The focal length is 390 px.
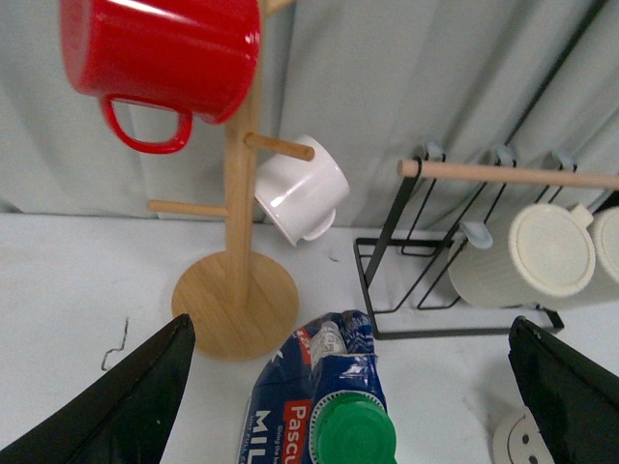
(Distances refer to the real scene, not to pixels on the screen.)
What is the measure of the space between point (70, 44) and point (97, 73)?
2.5cm

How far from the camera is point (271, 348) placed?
1.184 feet

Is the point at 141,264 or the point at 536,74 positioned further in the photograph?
the point at 141,264

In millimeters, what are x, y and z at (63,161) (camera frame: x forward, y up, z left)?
(358, 72, 231)

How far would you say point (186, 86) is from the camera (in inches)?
6.87

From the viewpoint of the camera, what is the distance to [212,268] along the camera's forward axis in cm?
40.7

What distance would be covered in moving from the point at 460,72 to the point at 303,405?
11.56 inches

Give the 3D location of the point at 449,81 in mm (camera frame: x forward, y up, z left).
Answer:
(334, 136, -121)

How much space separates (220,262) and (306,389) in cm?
23.5

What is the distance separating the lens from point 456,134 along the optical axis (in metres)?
0.37

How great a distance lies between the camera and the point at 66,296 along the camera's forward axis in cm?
37.6

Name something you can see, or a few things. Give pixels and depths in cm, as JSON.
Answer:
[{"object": "milk", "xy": [323, 407], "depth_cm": 14.2}]

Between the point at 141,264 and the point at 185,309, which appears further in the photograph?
the point at 141,264

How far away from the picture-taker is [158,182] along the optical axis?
385 mm

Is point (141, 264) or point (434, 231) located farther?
point (434, 231)

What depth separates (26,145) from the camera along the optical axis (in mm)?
337

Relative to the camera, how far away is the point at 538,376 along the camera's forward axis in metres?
0.09

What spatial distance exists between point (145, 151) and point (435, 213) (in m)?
0.34
